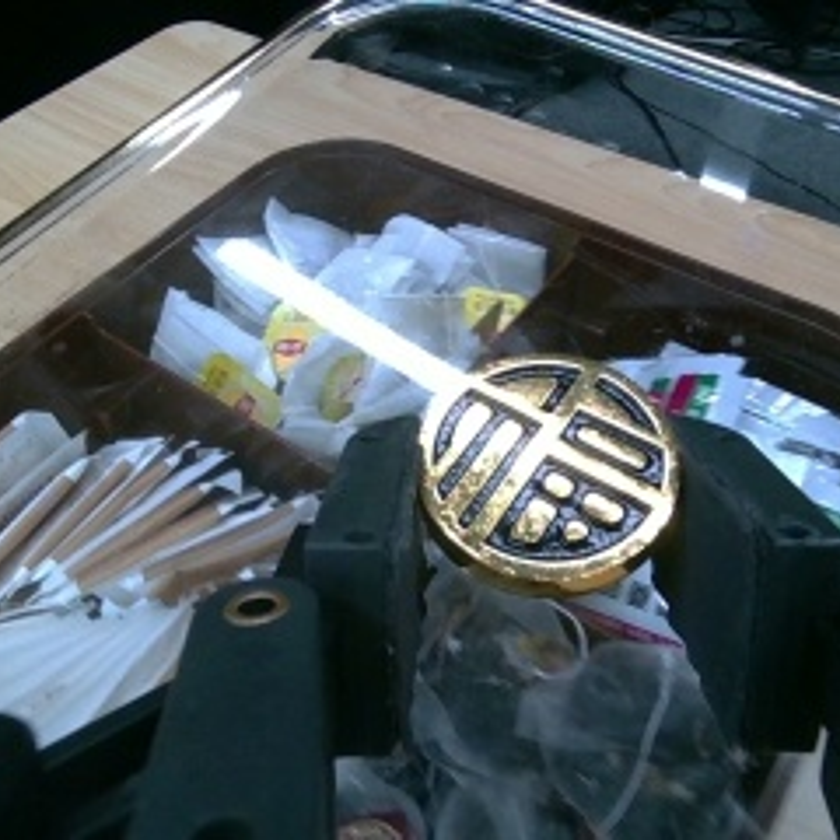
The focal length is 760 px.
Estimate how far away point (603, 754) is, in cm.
17.1
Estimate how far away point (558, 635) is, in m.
0.187
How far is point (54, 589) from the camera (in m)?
0.212
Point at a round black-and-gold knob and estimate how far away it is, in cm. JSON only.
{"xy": [544, 439], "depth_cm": 9.3}
